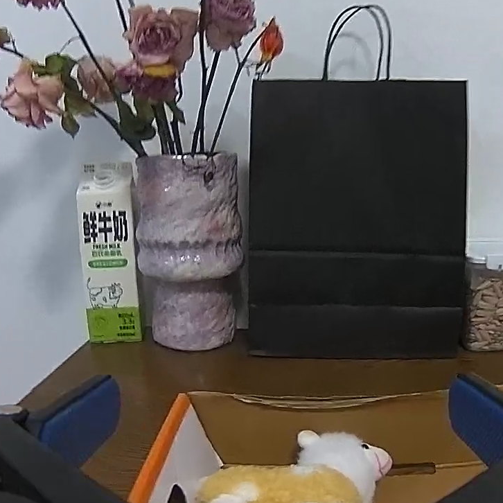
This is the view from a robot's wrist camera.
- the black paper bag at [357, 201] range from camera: 59 cm
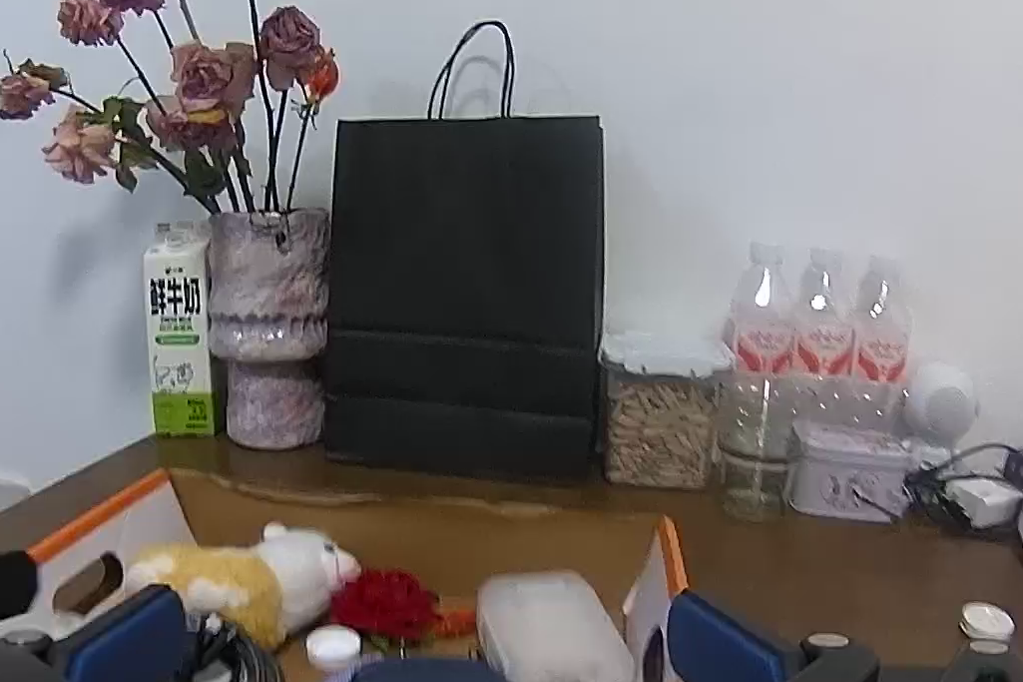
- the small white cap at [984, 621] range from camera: 38 cm
